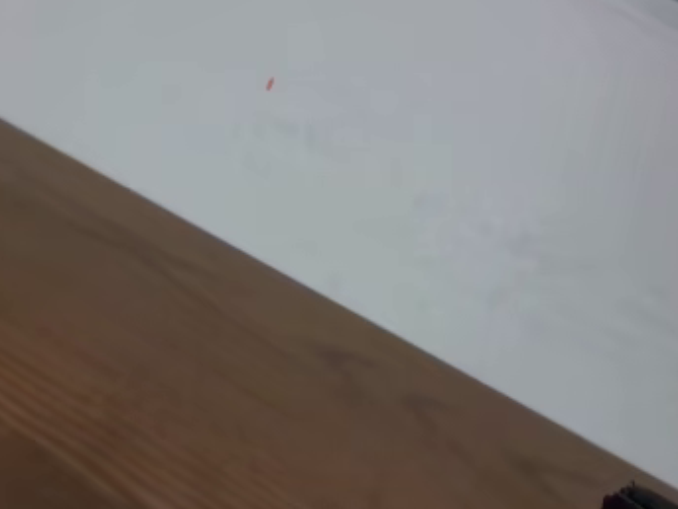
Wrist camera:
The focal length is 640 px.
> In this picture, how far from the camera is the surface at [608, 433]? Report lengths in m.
From where the picture was taken, the surface at [608, 433] is about 0.65 m away.
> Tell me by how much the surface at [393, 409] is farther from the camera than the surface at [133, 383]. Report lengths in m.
Relative to the camera, the surface at [393, 409] is deeper than the surface at [133, 383] by 0.12 m.
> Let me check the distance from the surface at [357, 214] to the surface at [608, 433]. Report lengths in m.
From the surface at [357, 214] to the surface at [608, 433] it is 0.33 m.
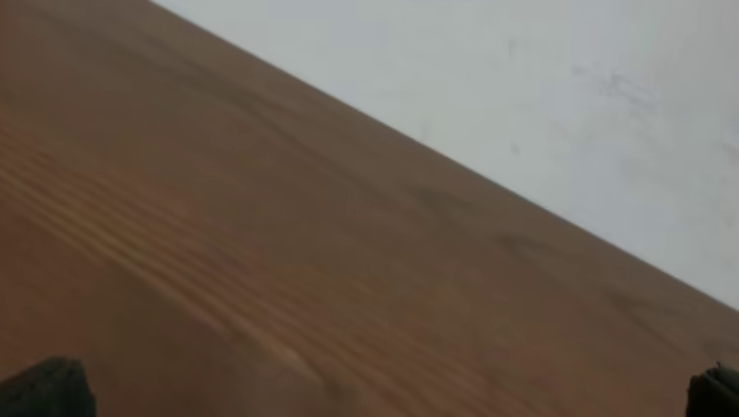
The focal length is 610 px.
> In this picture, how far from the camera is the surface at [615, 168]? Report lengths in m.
From where the picture was taken, the surface at [615, 168] is about 0.60 m away.
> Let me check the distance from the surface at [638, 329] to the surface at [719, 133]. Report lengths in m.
From the surface at [638, 329] to the surface at [719, 133] it is 0.20 m.
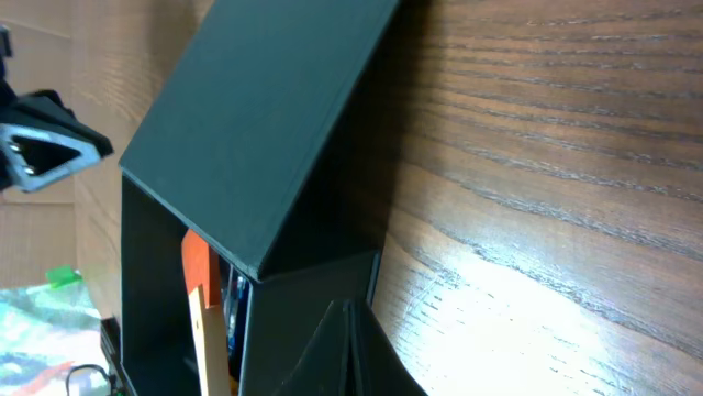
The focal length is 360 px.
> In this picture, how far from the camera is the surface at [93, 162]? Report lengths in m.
From where the picture was taken, the surface at [93, 162] is about 0.29 m away.
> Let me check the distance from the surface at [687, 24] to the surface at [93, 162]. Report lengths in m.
From the surface at [687, 24] to the surface at [93, 162] it is 0.36 m.
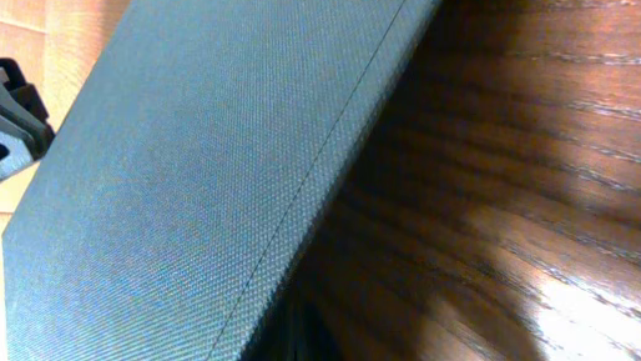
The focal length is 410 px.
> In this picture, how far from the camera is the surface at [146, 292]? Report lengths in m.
From where the picture was taken, the surface at [146, 292] is about 0.09 m away.
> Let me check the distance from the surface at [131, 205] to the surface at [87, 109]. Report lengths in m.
From the surface at [131, 205] to the surface at [87, 109] it is 0.09 m.
